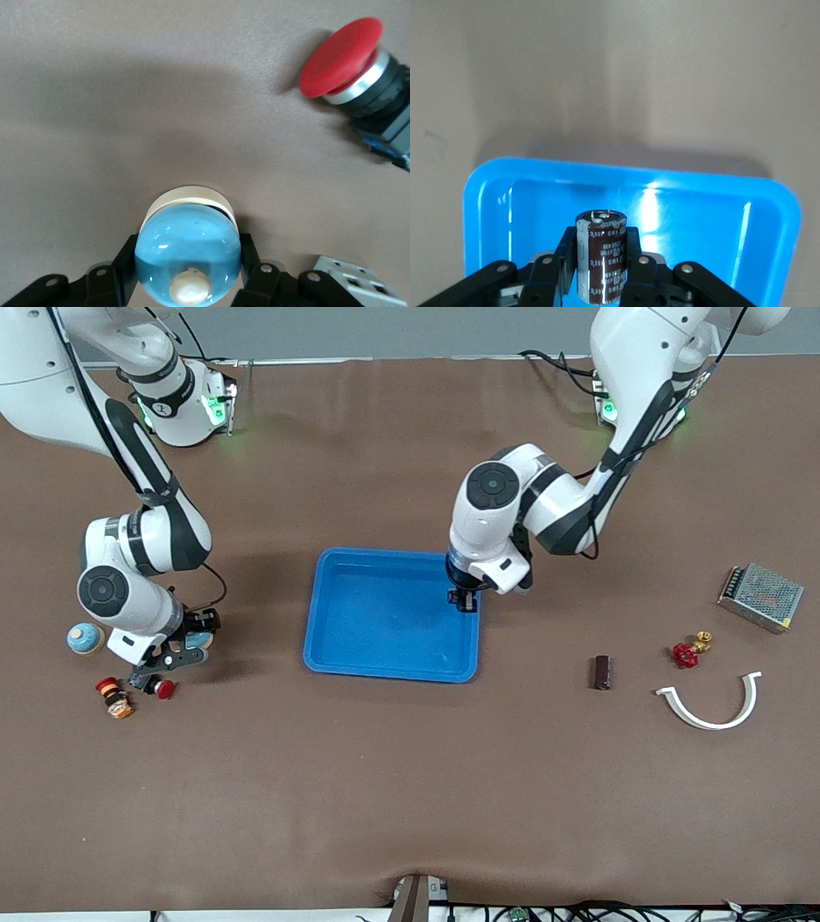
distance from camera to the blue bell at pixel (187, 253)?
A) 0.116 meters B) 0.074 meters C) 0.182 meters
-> A
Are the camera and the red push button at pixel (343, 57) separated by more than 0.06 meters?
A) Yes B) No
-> A
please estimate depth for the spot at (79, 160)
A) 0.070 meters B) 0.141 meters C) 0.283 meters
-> B
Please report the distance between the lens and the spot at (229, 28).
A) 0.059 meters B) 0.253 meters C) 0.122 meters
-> C
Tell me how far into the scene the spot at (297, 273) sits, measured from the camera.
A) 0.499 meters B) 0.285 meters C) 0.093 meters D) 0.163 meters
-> D
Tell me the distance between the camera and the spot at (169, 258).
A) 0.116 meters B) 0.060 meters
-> A
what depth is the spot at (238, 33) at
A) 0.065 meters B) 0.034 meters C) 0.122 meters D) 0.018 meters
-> C
